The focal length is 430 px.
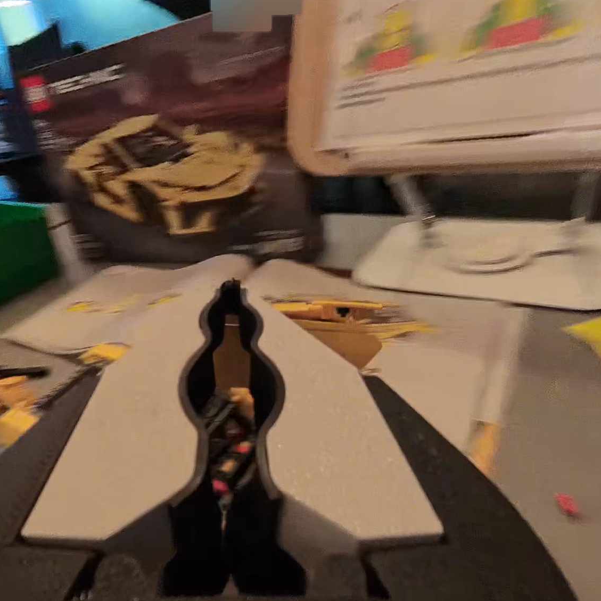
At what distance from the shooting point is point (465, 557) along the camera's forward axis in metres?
0.062

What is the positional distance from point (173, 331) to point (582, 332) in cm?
35.2

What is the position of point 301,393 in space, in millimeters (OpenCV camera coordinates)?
(-1, 20, 90)

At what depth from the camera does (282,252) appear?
534 mm

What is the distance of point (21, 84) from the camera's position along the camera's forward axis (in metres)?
0.544

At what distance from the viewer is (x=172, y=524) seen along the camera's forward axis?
6.3 centimetres

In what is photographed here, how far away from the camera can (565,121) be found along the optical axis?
329mm

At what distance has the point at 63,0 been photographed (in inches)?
191.25

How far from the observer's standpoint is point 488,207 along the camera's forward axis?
233.4cm

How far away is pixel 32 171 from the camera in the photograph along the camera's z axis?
1098 mm

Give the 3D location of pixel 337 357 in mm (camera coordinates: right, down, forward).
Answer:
(7, 14, 103)

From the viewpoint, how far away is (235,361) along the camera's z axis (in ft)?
0.463

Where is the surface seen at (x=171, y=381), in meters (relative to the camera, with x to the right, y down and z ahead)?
(-0.029, 0.018, 0.089)
